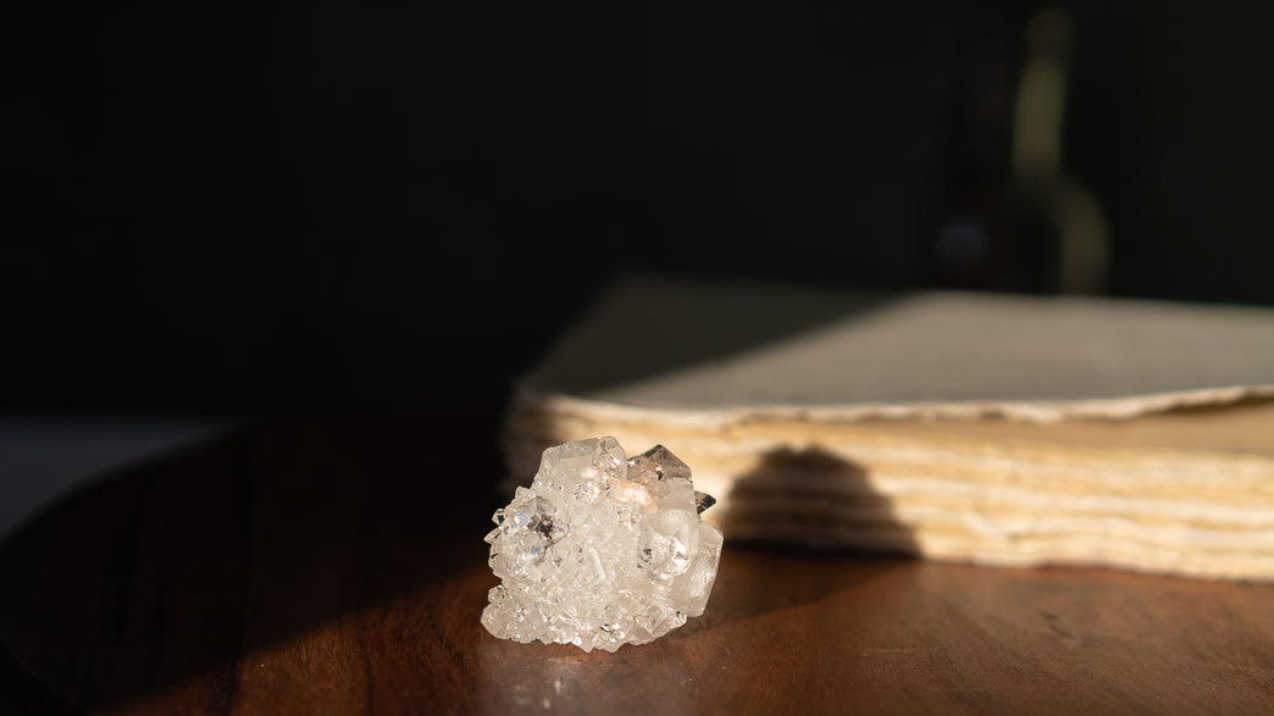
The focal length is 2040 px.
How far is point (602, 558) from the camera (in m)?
0.322
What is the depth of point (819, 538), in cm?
39.0
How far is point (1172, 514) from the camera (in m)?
0.383
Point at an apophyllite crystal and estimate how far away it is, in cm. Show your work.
Position in the image: (602, 549)
Edge pixels: (483, 610), (709, 503)
Apparent size = √((709 - 483)² + (610 - 503)²) = 250 px
Real size ≈ 4.0 cm
Depth = focal length · real size / apparent size = 2040 · 4.0 / 250 = 32.6 cm
